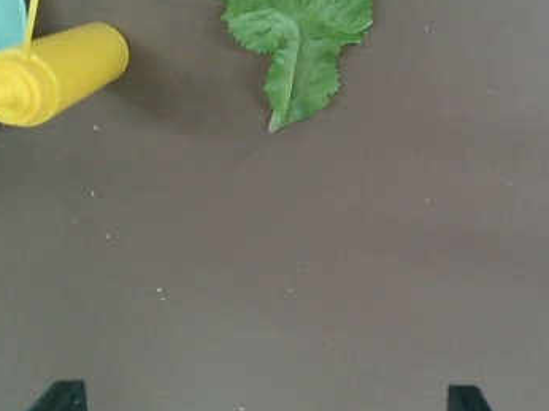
In the camera's view, which direction should the gripper travel to reach the yellow squeeze bottle at pixel x=48, y=76, right or left? Answer: left
Should I advise someone starting from the green lettuce leaf at pixel x=297, y=7 to search to the left in the image for the yellow squeeze bottle at pixel x=48, y=76? Answer: yes
